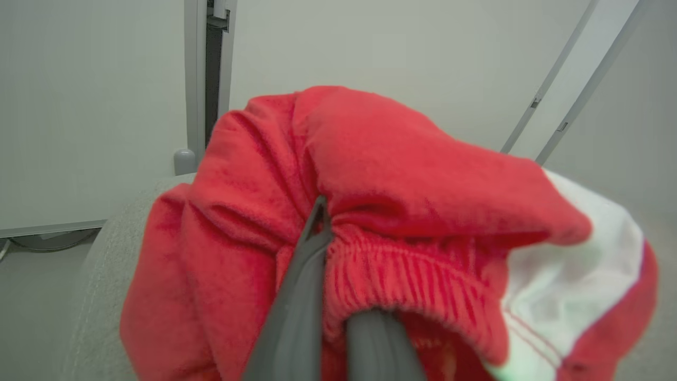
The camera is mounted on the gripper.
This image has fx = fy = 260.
Roughly how much farther back than the seat located at (x=101, y=274) is the spot at (x=157, y=16)? Answer: 19 cm
Guess how far the spot at (x=564, y=45) is from the lens. Answer: 86 cm
100 cm: is the spot at (x=119, y=144) farther than that from the camera? Answer yes or no. Answer: no
Estimate depth: the spot at (x=602, y=16). Answer: 74 cm
What's the camera depth reading for the spot at (x=483, y=25)? Answer: 65 cm
